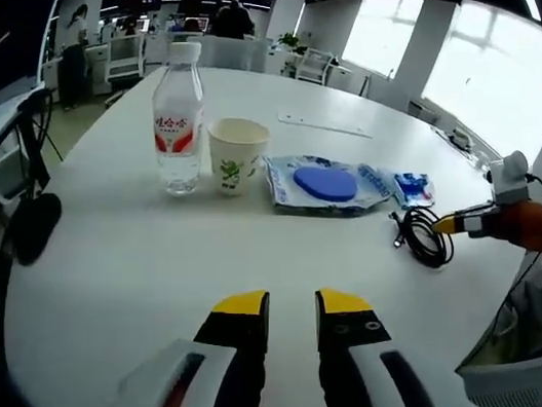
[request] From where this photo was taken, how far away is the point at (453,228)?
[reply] 24.4 cm
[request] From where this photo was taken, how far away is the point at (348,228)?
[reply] 27.2 cm
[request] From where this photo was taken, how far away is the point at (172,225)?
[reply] 22.1 cm
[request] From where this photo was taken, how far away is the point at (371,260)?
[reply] 23.9 cm
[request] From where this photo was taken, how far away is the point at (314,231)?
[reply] 25.8 cm
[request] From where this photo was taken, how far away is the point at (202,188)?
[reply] 27.2 cm
